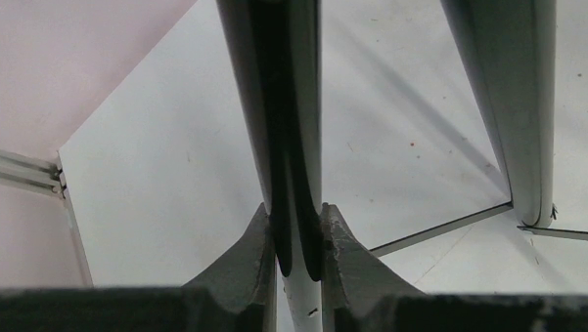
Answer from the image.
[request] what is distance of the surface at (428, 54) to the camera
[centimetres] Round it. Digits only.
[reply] 33
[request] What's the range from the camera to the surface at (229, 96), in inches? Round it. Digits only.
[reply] 17
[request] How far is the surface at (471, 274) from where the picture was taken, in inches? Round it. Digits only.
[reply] 10
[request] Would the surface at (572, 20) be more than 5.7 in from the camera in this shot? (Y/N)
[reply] Y
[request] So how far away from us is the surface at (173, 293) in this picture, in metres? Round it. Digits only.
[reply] 0.03
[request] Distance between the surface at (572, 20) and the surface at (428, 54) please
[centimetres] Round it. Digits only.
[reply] 10
